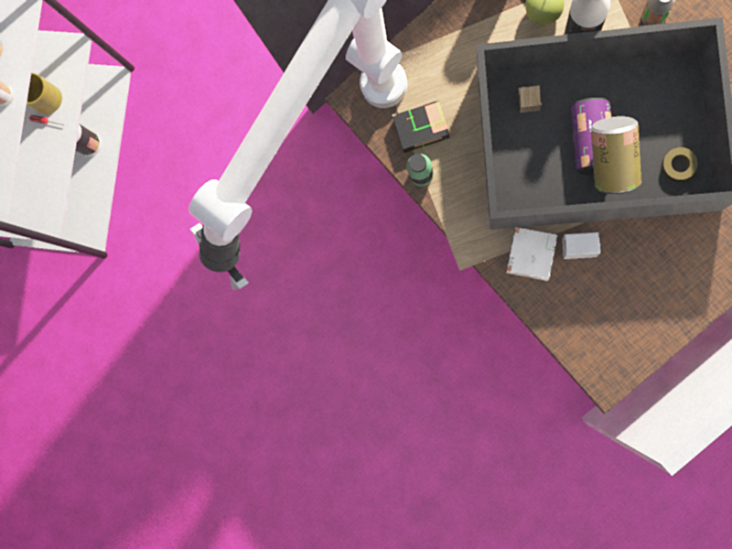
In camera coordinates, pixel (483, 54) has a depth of 1.45 metres.
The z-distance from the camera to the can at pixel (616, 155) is 1.38 metres.
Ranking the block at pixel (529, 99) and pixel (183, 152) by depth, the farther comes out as pixel (183, 152).
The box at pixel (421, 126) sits 1.55 metres from the camera.
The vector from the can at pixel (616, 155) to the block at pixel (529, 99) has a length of 0.21 metres.
